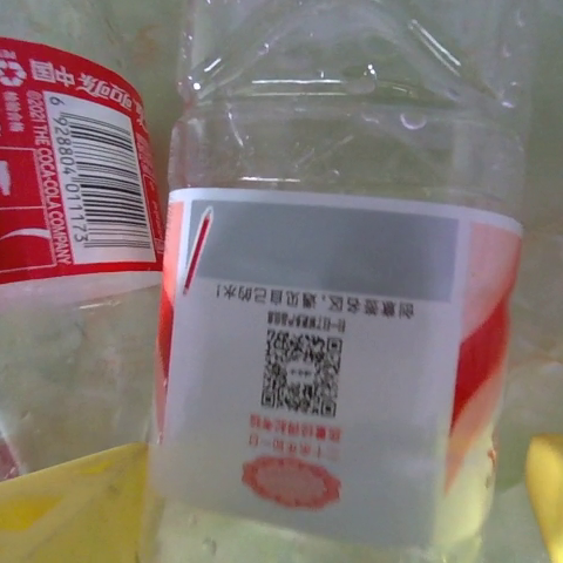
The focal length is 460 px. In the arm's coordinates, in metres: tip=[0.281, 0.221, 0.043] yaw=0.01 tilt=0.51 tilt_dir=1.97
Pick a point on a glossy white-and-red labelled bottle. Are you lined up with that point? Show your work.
Glossy white-and-red labelled bottle: pixel (333, 375)
Spot straight below the gripper: (345, 461)
Error right in the picture ~ 0.005 m (measured in the arm's xy plane; from this camera angle, the point appears left of the landing spot)
Error up in the picture ~ 0.022 m
Picture right, in the arm's axes = (cos(yaw), sin(yaw)) = (cos(0.01), sin(0.01)) = (1.000, 0.010)
Picture up, in the arm's axes = (-sin(yaw), cos(yaw)) = (-0.010, 1.000)
Move = error right * picture right + error up * picture up = 0.005 * (1.000, 0.010) + 0.022 * (-0.010, 1.000) = (0.005, 0.022) m
New position = tip + move = (0.281, 0.221) + (0.005, 0.022) = (0.286, 0.243) m
Distance to move = sqrt(0.005**2 + 0.022**2) = 0.023 m
Lined up (within 0.02 m)? 0.023 >= 0.02, so no
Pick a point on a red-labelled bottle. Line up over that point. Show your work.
Red-labelled bottle: pixel (40, 176)
Spot straight below the gripper: (345, 461)
Error right in the picture ~ -0.052 m
Error up in the picture ~ 0.057 m
Picture right, in the arm's axes = (cos(yaw), sin(yaw)) = (cos(0.01), sin(0.01)) = (1.000, 0.010)
Picture up, in the arm's axes = (-sin(yaw), cos(yaw)) = (-0.010, 1.000)
Move = error right * picture right + error up * picture up = -0.052 * (1.000, 0.010) + 0.057 * (-0.010, 1.000) = (-0.053, 0.056) m
New position = tip + move = (0.281, 0.221) + (-0.053, 0.056) = (0.228, 0.277) m
Distance to move = sqrt((-0.053)**2 + 0.056**2) = 0.077 m
Lined up already (within 0.02 m)? 0.077 >= 0.02, so no
